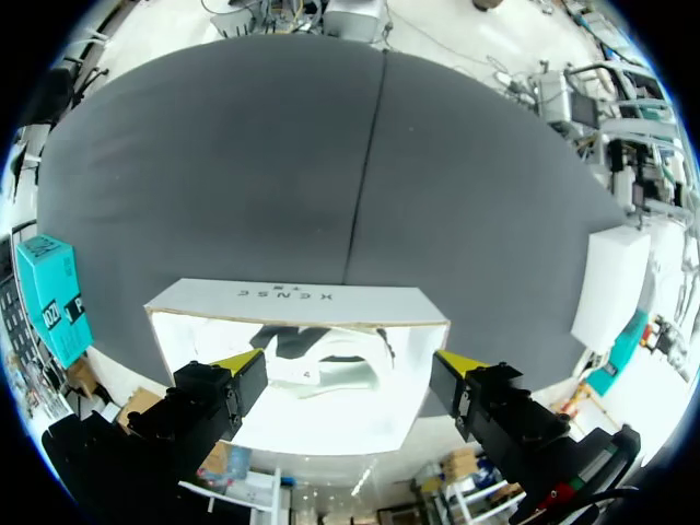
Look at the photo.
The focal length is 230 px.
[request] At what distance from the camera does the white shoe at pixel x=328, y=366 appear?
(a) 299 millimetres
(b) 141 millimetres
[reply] a
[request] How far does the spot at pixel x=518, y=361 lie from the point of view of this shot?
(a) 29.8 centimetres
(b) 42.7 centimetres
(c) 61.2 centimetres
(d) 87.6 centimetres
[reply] b
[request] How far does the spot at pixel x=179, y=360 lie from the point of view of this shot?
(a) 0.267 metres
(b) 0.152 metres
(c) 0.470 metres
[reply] a
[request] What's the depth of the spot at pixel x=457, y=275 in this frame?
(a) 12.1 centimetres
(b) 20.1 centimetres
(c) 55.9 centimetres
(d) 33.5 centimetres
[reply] d
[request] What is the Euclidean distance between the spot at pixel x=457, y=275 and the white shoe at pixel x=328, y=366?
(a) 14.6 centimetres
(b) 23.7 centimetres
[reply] b
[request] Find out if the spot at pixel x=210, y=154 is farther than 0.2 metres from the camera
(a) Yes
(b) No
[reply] a
